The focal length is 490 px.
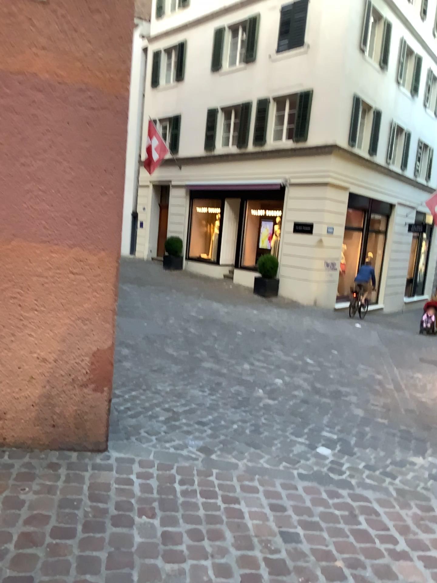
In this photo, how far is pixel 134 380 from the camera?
4000 millimetres

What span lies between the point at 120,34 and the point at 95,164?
62cm

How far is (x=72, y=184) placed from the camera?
7.77 feet

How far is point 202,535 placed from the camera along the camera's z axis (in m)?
1.98

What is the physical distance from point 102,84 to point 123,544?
2025 mm

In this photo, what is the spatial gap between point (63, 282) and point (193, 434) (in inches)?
48.4

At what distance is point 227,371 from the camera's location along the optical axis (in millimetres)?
4750

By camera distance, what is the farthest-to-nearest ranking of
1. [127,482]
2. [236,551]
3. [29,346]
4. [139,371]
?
[139,371], [29,346], [127,482], [236,551]

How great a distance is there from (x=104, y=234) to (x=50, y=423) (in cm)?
101

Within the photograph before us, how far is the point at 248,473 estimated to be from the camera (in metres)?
2.52

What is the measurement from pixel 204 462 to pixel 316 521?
664 mm

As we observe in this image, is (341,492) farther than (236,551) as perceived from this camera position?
Yes

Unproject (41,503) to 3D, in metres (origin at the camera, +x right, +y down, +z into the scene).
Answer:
(-0.74, 0.91, 2.02)

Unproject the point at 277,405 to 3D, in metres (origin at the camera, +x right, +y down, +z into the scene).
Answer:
(0.47, 0.94, 3.78)

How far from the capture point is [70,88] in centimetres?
231

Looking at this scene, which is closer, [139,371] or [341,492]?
[341,492]

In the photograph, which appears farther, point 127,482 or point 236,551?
point 127,482

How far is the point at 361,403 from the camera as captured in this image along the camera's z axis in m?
4.21

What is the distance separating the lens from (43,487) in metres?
2.13

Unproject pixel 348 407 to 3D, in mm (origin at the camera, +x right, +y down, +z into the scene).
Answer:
(1074, 1007, 3988)

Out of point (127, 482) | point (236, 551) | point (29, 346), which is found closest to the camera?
point (236, 551)

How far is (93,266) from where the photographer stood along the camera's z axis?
8.00 feet

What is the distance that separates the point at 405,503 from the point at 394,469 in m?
0.39
